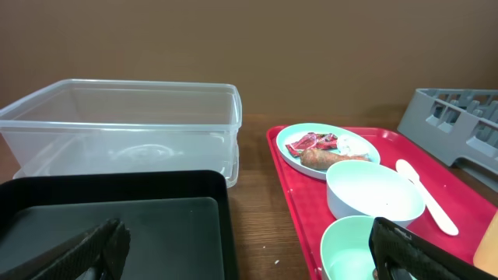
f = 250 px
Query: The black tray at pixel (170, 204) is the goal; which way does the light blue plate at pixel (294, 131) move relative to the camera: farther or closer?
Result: closer
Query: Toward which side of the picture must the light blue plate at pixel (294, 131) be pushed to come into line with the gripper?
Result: left
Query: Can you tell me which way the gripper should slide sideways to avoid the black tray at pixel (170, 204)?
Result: right
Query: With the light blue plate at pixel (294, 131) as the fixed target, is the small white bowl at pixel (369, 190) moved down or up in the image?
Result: up
